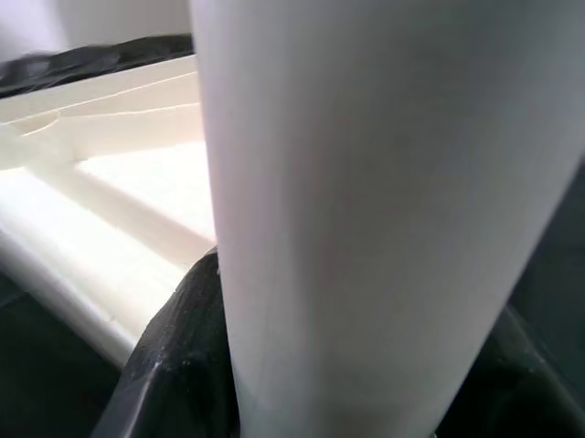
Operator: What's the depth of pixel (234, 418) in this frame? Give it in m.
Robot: 0.060
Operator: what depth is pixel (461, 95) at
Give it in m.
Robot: 0.042
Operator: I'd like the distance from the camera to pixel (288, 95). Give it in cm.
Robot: 4.7
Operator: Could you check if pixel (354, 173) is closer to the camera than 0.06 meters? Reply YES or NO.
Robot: YES
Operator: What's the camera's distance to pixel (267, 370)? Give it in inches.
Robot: 2.2
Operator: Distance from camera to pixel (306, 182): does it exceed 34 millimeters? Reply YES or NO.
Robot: YES
